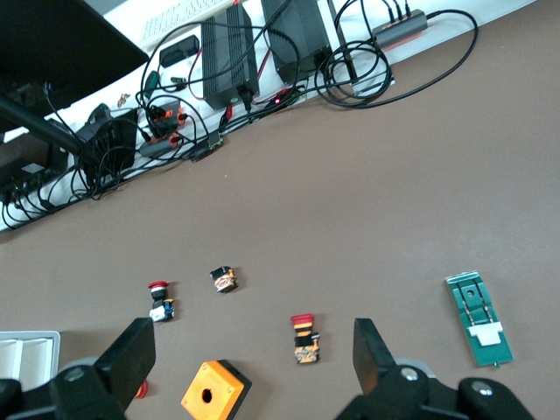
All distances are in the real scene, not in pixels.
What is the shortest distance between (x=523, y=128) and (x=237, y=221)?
522 mm

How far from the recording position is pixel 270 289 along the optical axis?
2.035 ft

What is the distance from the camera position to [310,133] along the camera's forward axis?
2.244 feet

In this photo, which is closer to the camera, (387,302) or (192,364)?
(387,302)

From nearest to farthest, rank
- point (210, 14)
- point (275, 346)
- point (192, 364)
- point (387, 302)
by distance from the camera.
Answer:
point (387, 302) → point (275, 346) → point (192, 364) → point (210, 14)

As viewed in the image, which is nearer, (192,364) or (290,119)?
(192,364)

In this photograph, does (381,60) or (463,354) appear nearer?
(463,354)

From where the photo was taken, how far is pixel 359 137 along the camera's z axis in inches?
25.11

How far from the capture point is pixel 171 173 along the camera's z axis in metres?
0.807

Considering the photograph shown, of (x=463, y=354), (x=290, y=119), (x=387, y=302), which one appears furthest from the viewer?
(x=290, y=119)

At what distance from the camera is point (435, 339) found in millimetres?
494

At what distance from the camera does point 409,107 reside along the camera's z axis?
616mm

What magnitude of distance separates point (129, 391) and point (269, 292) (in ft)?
1.643

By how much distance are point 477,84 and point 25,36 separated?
82.6 centimetres

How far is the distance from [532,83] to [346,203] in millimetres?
355

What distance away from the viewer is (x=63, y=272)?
2.818 feet

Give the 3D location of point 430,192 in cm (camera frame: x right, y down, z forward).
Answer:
(24.5, -3.5, 55.7)

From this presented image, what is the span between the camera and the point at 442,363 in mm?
482

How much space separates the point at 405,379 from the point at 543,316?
1.566 feet

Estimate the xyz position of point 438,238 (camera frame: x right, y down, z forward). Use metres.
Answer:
(0.246, 0.039, 0.532)

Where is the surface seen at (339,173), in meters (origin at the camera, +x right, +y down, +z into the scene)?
(0.107, -0.075, 0.633)

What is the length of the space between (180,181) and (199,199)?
0.077 meters

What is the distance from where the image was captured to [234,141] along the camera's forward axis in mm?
756
